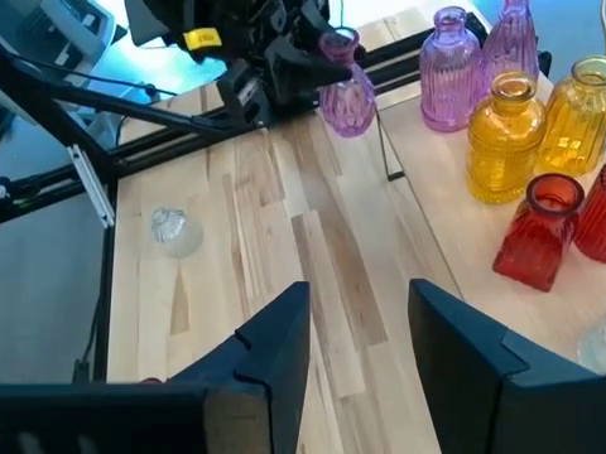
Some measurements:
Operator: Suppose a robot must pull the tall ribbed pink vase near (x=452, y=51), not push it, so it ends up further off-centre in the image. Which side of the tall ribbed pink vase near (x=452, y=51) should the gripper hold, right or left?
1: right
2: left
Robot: 1: right
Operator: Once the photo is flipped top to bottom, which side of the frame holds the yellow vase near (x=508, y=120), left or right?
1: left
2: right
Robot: 2: right
